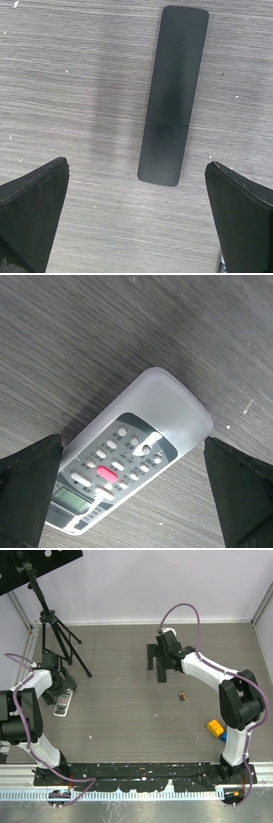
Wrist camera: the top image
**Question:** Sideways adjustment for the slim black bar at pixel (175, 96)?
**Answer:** right 32 mm

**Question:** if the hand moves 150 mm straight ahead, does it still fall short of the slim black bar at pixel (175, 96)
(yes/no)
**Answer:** no

